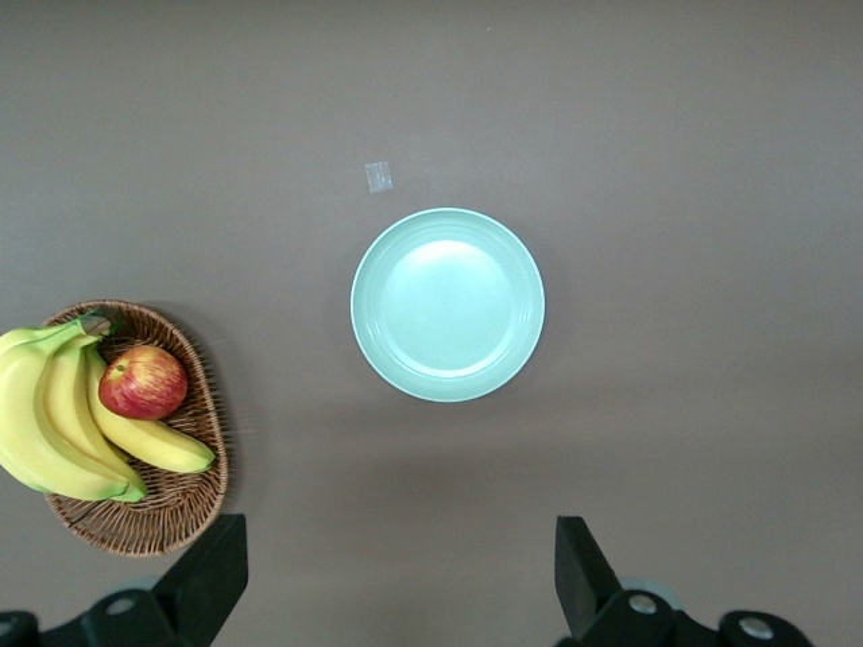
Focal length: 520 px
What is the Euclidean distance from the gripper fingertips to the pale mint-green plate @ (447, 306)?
40 cm
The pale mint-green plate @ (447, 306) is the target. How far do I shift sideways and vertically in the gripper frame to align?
2 cm to the right; 5 cm up
